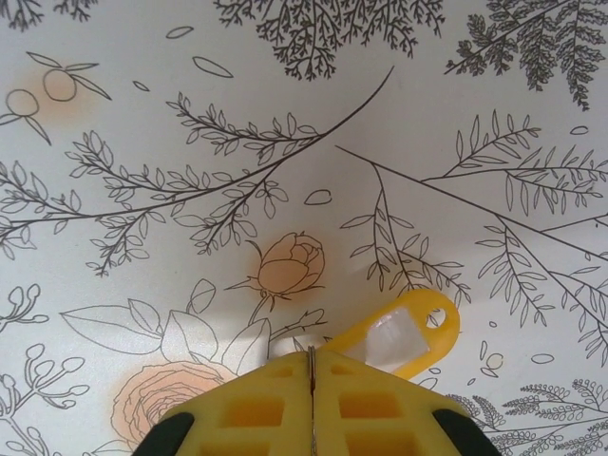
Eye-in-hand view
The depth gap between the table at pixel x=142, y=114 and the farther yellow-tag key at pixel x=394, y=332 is 22 mm.
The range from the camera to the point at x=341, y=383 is 73 mm.
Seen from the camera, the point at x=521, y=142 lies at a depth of 97 mm.
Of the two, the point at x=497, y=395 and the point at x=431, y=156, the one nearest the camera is the point at x=431, y=156.
